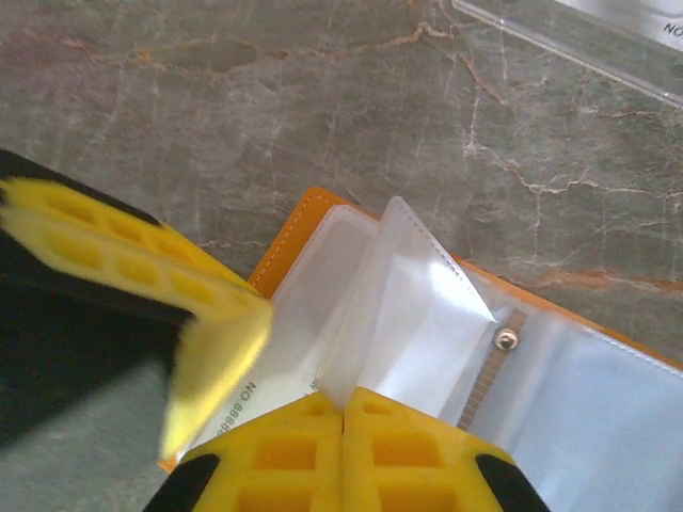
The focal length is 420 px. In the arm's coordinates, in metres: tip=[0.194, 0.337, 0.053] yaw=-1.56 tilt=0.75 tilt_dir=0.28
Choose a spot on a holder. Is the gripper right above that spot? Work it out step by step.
Holder: at (294, 229)
Going straight down, the gripper lands at: (375, 398)
Gap right in the image: about -0.028 m
Gap up in the image: about 0.055 m
Image right, in the arm's axes = (cos(yaw), sin(yaw)) = (cos(-1.56), sin(-1.56)) = (0.011, -1.000)
Image up, in the arm's axes = (-sin(yaw), cos(yaw)) = (1.000, 0.011)
Move = gap right * image right + gap up * image up = -0.028 * (0.011, -1.000) + 0.055 * (1.000, 0.011) = (0.055, 0.029) m
Target = tip + move = (0.194, 0.337) + (0.055, 0.029) = (0.249, 0.366) m
Distance to move = sqrt(0.055^2 + 0.029^2) = 0.062 m
Lined up (within 0.02 m)? 0.062 >= 0.02, so no
